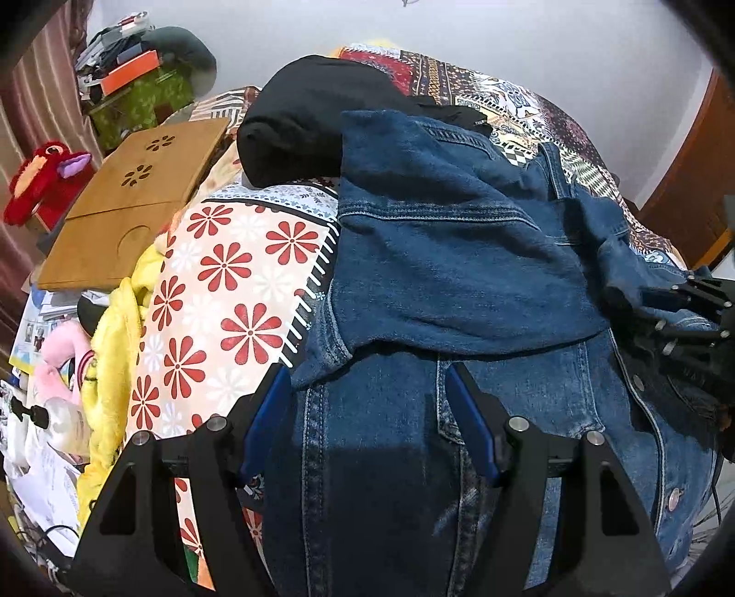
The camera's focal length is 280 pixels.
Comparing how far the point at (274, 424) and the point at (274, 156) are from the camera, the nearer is the point at (274, 424).
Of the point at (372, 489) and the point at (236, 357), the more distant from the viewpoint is the point at (236, 357).
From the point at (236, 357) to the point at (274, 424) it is 80 mm.
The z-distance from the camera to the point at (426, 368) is 152 mm.
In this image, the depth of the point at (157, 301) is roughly 170 mm.
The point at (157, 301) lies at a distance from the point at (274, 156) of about 159 mm.
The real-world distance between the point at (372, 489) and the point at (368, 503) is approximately 8 mm.
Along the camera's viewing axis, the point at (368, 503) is 106 mm out.
